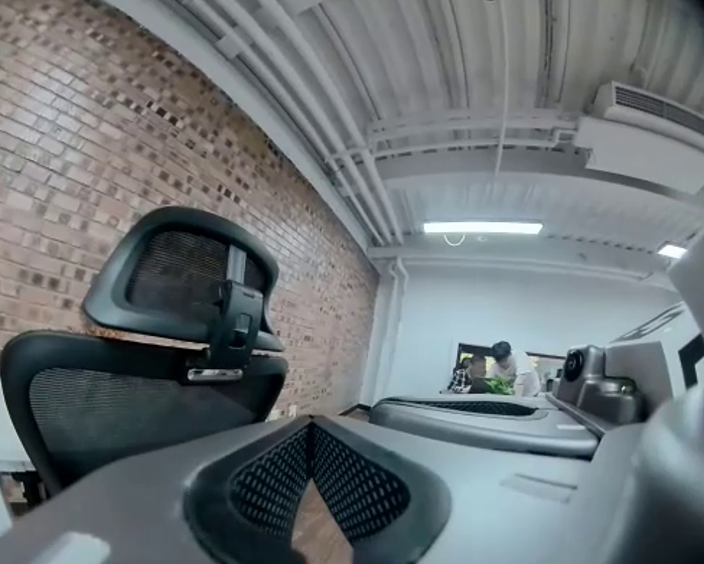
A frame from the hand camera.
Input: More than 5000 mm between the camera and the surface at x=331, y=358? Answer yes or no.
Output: No.
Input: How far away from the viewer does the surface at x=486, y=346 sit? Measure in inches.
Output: 109.3 in.
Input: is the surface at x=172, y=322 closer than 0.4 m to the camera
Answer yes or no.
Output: Yes.
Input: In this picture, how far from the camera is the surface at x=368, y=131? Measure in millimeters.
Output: 1733 mm.
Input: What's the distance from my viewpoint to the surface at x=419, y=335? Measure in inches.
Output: 122.5 in.
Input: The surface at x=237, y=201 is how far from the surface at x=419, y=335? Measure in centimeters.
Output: 285.8 cm.
